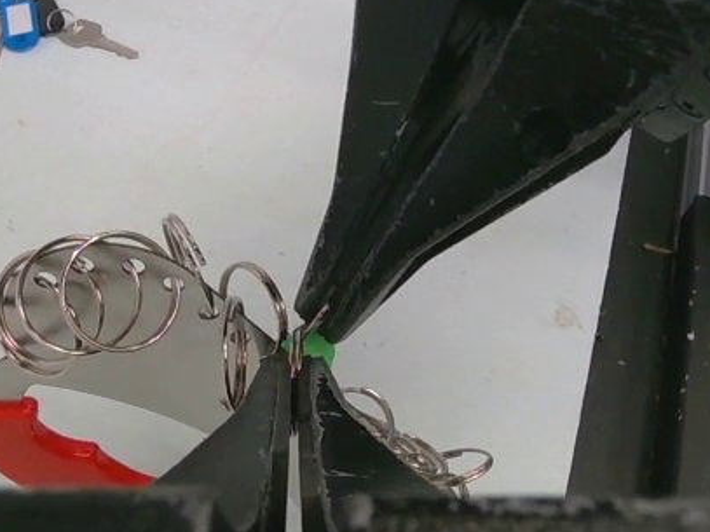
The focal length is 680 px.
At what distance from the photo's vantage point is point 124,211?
1.127 feet

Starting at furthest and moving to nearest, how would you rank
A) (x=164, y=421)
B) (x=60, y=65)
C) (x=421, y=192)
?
(x=60, y=65) > (x=164, y=421) > (x=421, y=192)

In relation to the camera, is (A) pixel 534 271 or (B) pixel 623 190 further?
(B) pixel 623 190

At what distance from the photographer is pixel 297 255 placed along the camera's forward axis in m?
0.342

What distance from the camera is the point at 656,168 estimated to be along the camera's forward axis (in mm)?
432

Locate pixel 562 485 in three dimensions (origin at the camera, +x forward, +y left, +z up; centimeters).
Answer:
(29.1, -8.7, -9.3)

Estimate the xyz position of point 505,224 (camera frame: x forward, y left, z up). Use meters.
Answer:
(0.372, -0.079, 0.022)

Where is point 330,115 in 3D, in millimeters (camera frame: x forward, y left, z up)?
(404, 15, 88)

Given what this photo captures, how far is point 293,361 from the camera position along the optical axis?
0.140 metres

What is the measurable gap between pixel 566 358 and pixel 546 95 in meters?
0.253

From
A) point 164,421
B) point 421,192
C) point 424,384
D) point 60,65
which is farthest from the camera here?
point 60,65

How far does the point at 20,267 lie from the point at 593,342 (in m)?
0.274

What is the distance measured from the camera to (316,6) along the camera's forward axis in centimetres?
46.6

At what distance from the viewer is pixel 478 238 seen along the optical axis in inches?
14.30

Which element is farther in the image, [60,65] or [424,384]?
[60,65]

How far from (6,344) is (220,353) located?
0.148ft

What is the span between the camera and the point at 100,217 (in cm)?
33.9

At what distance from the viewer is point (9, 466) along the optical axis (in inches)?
6.73

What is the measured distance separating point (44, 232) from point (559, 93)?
298mm

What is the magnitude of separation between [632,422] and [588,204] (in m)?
0.125

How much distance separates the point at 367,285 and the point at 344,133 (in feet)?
0.107

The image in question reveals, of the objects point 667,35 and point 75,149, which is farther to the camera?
point 75,149

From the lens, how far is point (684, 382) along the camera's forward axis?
0.326m
